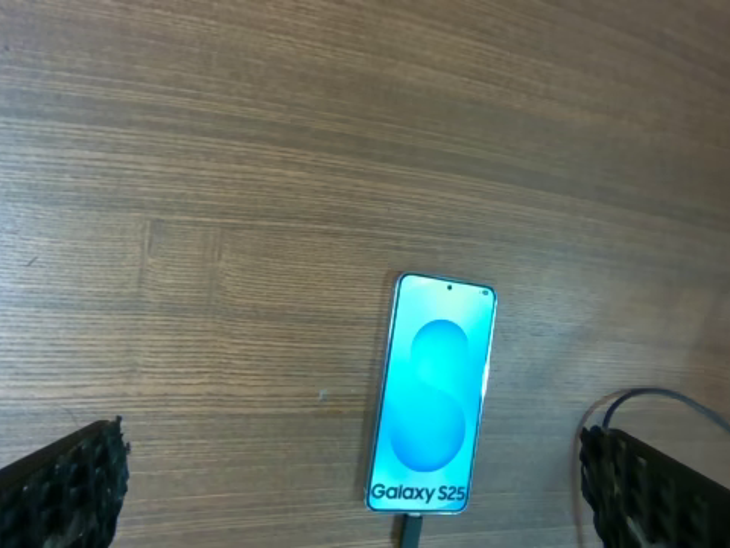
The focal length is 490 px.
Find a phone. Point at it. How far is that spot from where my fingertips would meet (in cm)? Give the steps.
Where the fingertips would meet: pixel (359, 450), depth ≈ 9.5 cm
Phone: pixel (443, 311), depth ≈ 30.9 cm
Ahead = object depth − fingertip depth = 30.9 − 9.5 = 21.4 cm
Right of the fingertips ≈ 5.0 cm
Down from the fingertips ≈ -1.1 cm
Distance = √(ahead² + right² + down²) = √(21.4² + 5.0² + (-1.1)²) = 22.0 cm
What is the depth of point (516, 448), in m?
0.34
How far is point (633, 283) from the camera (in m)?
0.37
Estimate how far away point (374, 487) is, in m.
0.29
